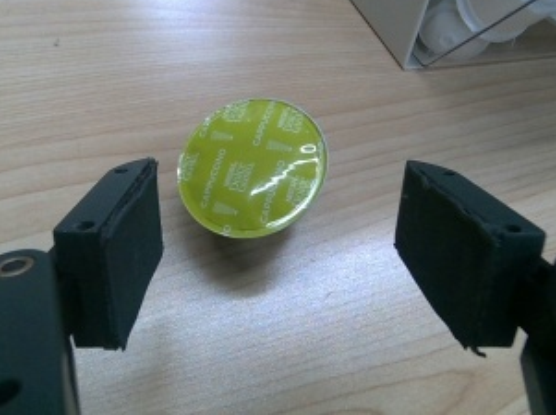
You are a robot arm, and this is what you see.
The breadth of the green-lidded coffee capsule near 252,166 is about 5.0 cm.
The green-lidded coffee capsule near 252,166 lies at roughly 13.1 cm from the camera.
